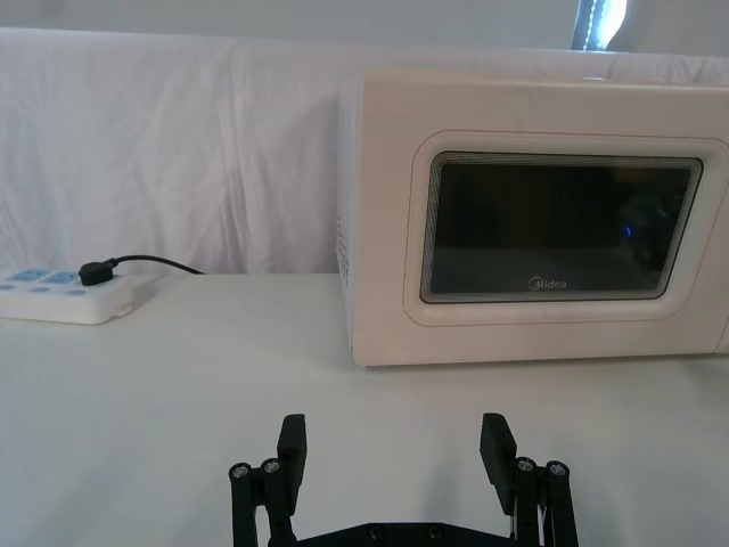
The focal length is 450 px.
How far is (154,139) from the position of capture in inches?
24.24

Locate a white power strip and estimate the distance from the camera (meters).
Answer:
[56, 302], 0.476 meters

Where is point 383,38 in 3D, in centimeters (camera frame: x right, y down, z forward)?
(2.8, -42.4, 81.4)

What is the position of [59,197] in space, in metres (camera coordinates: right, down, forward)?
(-0.437, -0.106, 0.633)

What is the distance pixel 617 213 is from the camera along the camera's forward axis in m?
0.37

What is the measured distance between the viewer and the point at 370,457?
0.31 metres

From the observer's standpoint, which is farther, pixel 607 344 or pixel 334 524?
pixel 607 344

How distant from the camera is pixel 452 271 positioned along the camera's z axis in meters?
0.37

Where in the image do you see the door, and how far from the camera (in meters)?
(558, 235), 0.372 meters

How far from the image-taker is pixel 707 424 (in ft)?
1.14

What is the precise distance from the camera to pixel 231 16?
770 millimetres

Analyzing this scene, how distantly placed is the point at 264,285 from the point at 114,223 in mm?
255

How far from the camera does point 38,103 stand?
0.59 meters

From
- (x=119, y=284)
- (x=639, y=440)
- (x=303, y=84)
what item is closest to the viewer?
(x=639, y=440)

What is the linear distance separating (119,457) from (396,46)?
57.0 cm

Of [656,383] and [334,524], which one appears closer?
[334,524]

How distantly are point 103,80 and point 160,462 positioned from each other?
51.6 centimetres

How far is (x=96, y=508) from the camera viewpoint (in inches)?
10.42

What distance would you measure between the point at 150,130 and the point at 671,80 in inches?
29.39
